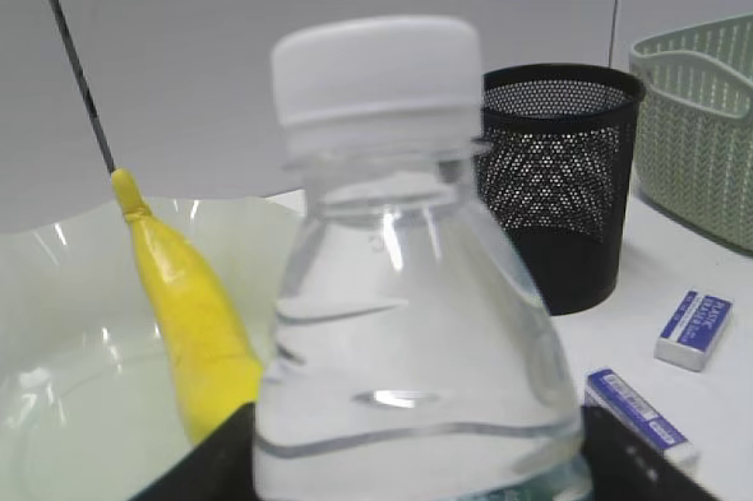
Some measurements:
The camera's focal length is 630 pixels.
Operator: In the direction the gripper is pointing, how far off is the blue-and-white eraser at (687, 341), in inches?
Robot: About 5.7 inches along the axis.
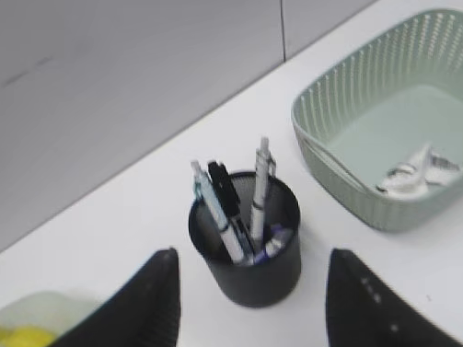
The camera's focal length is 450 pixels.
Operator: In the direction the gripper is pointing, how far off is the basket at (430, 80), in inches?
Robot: About 15.2 inches along the axis.
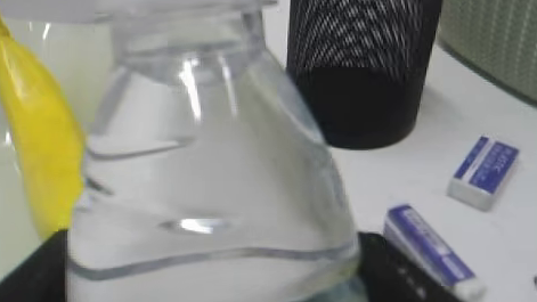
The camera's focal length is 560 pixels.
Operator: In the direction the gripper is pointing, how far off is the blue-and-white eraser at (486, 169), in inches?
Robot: About 6.0 inches along the axis.
